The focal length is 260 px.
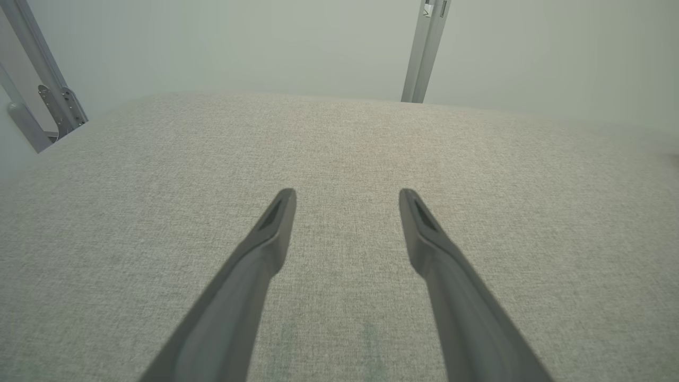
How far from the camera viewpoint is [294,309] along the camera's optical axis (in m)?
0.16

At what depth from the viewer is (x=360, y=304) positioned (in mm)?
164

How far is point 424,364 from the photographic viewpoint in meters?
0.14

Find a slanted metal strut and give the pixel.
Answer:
(43, 90)

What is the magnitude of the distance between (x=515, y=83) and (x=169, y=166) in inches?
33.50

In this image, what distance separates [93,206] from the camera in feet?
0.68

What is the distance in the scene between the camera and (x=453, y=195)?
0.794 feet

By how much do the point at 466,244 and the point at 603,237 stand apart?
13.1cm

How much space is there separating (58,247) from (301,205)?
0.596 feet

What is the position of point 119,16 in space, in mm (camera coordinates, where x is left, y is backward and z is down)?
(547, -606, -403)

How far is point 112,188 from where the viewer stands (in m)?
0.22

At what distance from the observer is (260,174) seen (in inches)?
9.78

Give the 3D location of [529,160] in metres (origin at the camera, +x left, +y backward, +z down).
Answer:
(-0.218, -0.297, -0.023)

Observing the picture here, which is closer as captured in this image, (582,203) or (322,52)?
(582,203)

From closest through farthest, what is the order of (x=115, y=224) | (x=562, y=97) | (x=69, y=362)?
(x=69, y=362) < (x=115, y=224) < (x=562, y=97)

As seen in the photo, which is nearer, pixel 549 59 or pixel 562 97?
pixel 549 59

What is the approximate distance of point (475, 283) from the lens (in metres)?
0.07

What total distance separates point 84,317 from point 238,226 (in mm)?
105
